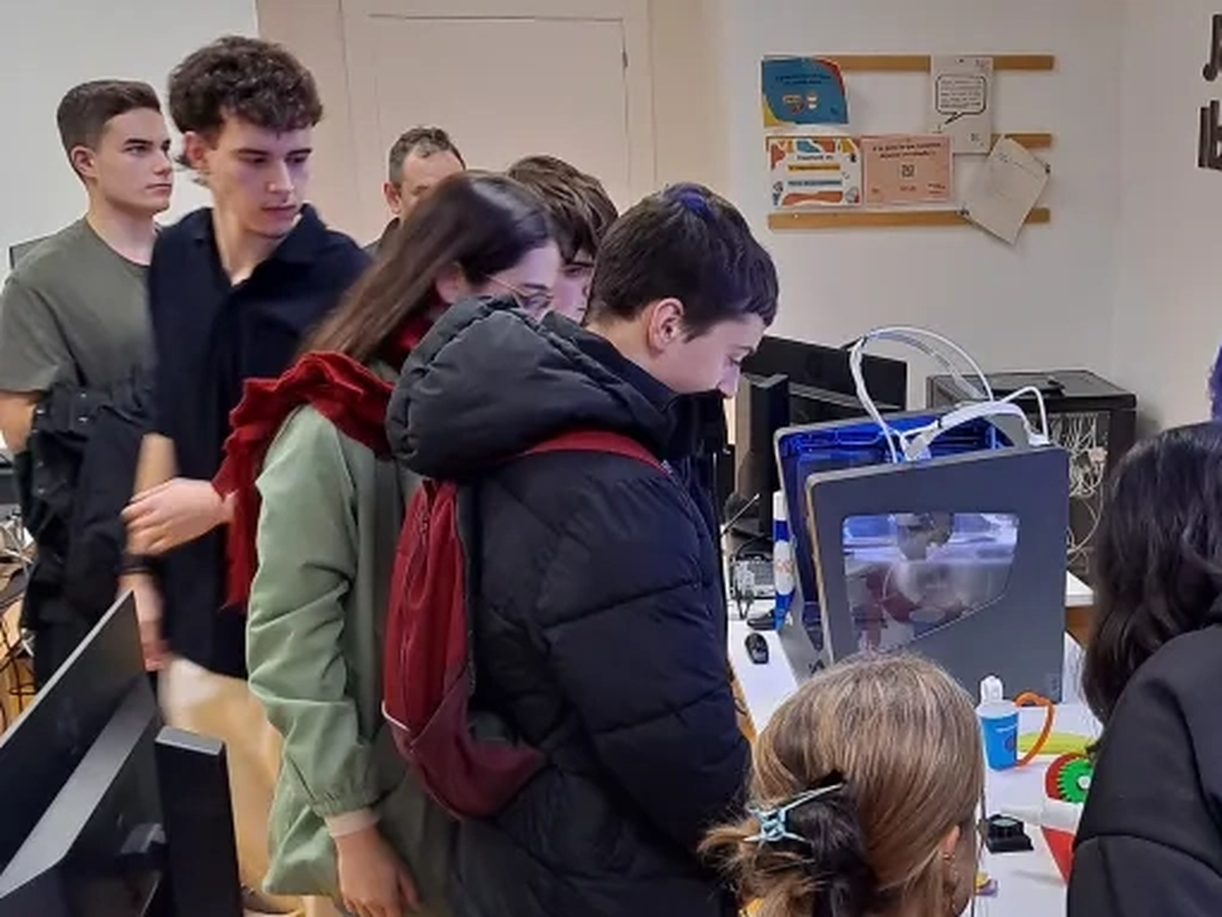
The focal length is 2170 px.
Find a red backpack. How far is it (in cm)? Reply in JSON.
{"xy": [447, 650], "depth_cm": 211.6}
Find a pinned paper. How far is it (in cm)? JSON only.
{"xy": [1006, 189], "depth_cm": 482.8}
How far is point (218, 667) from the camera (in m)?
2.785
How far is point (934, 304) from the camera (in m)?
4.917
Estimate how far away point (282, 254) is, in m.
2.684
